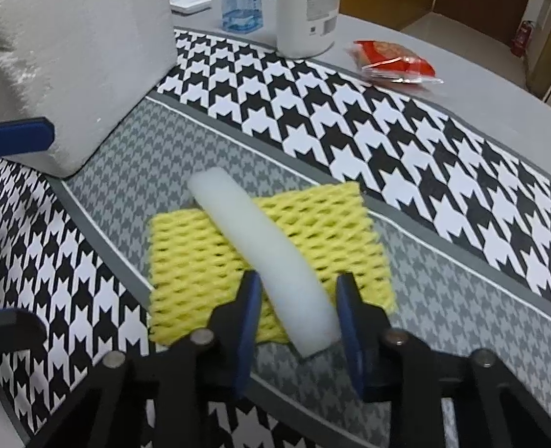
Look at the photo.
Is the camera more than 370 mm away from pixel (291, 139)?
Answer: No.
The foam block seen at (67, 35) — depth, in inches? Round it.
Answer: Around 5 in.
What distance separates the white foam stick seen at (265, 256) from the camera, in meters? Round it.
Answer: Estimated at 0.13 m.
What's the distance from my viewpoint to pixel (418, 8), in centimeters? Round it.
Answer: Depth: 212 cm.
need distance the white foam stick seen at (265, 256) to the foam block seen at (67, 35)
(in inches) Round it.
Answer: Roughly 7 in.
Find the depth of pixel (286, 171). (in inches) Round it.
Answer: Around 7 in.
